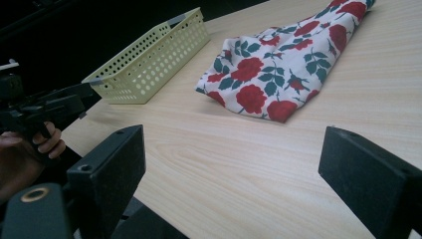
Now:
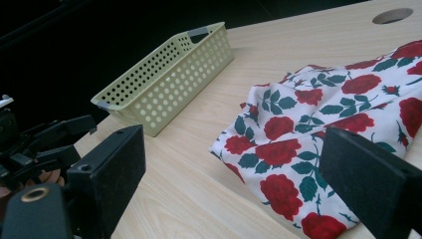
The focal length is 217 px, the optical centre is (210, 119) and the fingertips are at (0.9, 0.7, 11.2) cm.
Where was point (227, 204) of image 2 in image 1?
[212, 123]
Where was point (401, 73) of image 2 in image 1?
[332, 14]
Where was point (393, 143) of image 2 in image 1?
[326, 52]
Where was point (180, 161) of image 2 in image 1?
[171, 111]
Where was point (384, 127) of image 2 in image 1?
[319, 43]
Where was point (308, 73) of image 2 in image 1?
[269, 31]
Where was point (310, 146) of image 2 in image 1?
[270, 63]
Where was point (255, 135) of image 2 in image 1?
[230, 71]
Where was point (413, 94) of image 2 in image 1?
[338, 22]
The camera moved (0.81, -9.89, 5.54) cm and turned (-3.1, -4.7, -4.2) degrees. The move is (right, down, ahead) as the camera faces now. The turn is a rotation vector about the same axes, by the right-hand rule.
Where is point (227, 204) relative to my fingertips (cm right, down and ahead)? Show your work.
In image 1: (212, 123)
Lens distortion: small
Corrected for the turn = (212, 123) rotated by (3.1, 4.7, 4.2) degrees = (230, 112)
Parallax in y = 112 - 204 = -92 px
Pixels from centre = 112 - 119 = -7 px
Depth = (focal length * move down - pixels from centre * move ahead) / parallax = (217 * (-9.89) - (-7) * 5.54) / (-92) = (-2146.13 - (-38.78)) / (-92) = -2107.35 / (-92) = 22.9 cm
Right of the camera = (x - centre x) * depth / focal length = (227 - 210) * 22.9 / 217 = 1.8 cm
Down from the camera = (y - centre y) * depth / focal length = (204 - 119) * 22.9 / 217 = 9.0 cm
From the fingertips = (right, down, depth) - fingertips = (1.8, 9.0, 22.9) - (0.9, 0.7, 11.2) = (0.9, 8.3, 11.7) cm
Between the fingers? no
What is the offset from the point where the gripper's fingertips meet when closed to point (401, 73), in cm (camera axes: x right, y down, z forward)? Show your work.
In image 1: (332, 14)
Lens distortion: small
Corrected for the turn = (332, 14) rotated by (3.1, 4.7, 4.2) degrees = (369, 4)
Parallax in y = 4 - 73 = -69 px
Pixels from centre = 4 - 119 = -115 px
Depth = (focal length * move down - pixels from centre * move ahead) / parallax = (217 * (-9.89) - (-115) * 5.54) / (-69) = (-2146.13 - (-637.1)) / (-69) = -1509.03 / (-69) = 21.9 cm
Right of the camera ≈ 19.5 cm
Down from the camera ≈ -4.7 cm
From the fingertips = (right, down, depth) - fingertips = (19.5, -4.7, 21.9) - (0.9, 0.7, 11.2) = (18.6, -5.4, 10.7) cm
Between the fingers? no
